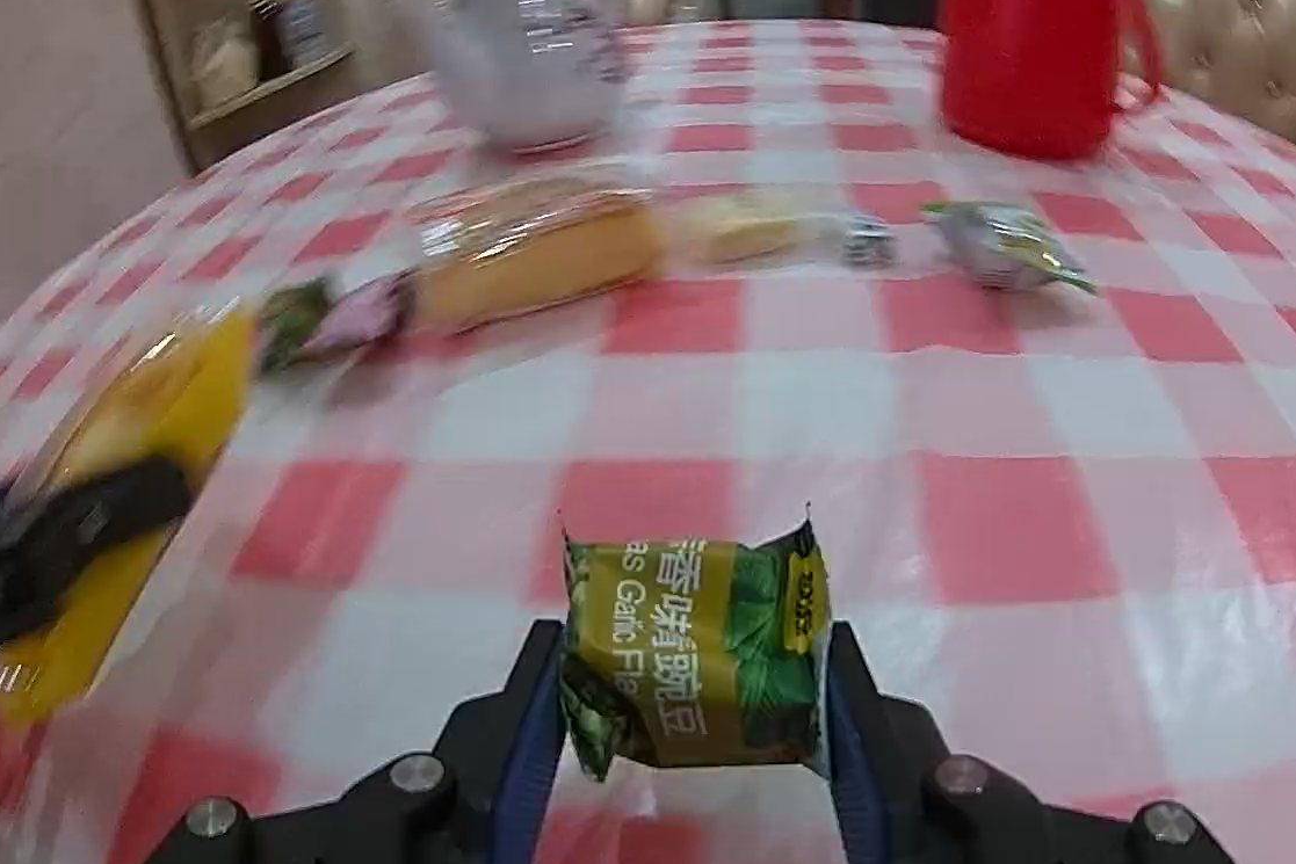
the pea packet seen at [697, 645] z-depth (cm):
11.0
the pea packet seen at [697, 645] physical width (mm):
42
